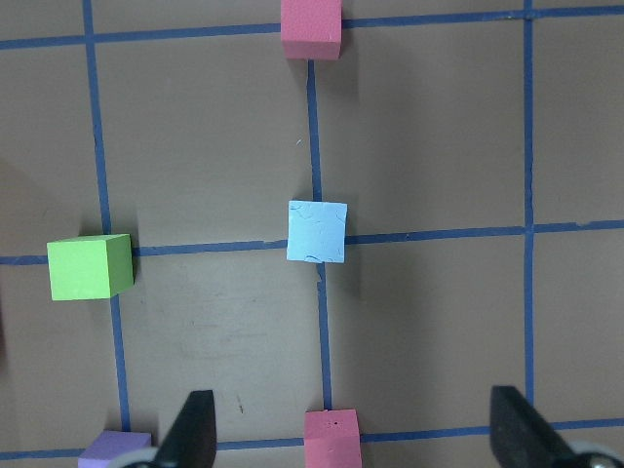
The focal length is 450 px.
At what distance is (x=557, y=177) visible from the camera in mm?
511

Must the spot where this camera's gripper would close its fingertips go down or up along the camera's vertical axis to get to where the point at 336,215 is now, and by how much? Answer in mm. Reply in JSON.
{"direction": "up", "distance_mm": 78}

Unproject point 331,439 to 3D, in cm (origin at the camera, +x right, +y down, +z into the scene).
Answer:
(1.8, 21.9, 48.7)

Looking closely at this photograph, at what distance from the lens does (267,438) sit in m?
0.538

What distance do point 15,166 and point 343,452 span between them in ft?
1.588

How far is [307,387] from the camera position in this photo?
0.532 m

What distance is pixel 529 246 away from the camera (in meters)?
0.518

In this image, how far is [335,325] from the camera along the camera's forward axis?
0.526 m

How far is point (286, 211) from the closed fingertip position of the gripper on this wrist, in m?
0.366

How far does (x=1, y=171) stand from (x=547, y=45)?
24.65 inches

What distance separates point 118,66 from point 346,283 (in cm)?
35.1

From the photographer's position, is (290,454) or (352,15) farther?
(290,454)

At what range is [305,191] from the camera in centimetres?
51.2

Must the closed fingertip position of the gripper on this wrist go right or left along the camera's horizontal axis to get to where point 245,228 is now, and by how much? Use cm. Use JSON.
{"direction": "left", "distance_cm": 9.2}

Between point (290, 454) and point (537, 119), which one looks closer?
point (537, 119)

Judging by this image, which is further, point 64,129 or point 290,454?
point 290,454

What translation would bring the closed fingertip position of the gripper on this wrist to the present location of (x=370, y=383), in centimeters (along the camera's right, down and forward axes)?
(5.4, 11.7, 37.2)

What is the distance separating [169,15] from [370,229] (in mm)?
324

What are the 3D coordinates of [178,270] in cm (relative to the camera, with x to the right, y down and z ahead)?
(-15.6, 4.0, 51.9)

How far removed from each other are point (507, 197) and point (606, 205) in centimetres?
11.5

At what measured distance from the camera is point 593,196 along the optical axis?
20.21 inches

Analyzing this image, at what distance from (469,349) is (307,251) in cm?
23.3

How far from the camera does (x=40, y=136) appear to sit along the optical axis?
50.5cm

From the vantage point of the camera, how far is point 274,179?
51.1 centimetres

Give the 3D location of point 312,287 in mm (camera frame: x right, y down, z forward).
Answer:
(-2, 59, 522)
